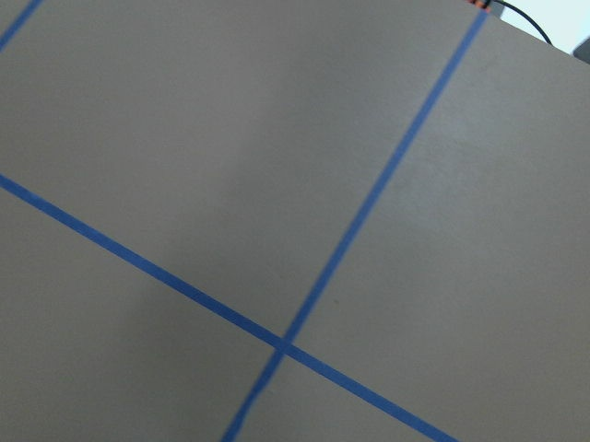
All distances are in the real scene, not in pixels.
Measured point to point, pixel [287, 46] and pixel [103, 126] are 19.5 cm apart.
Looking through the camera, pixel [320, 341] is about 37.2 cm away.
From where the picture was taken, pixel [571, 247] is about 39.8 cm away.
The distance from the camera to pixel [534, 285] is 39.0 cm.
